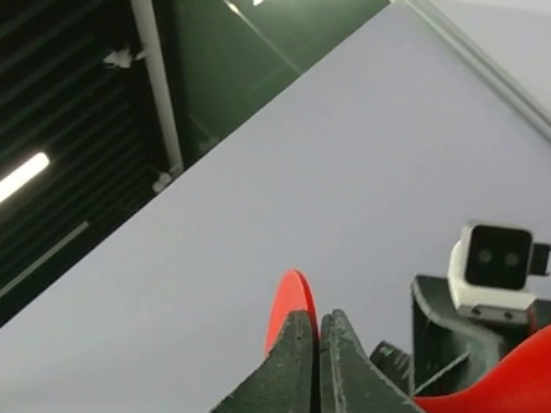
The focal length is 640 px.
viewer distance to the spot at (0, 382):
89 centimeters
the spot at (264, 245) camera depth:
97 centimeters
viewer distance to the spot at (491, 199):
101 centimeters
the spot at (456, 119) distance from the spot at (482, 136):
5 centimeters
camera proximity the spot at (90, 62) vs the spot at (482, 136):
The spot at (482, 136)
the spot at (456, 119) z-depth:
105 centimeters
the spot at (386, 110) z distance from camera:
105 centimeters
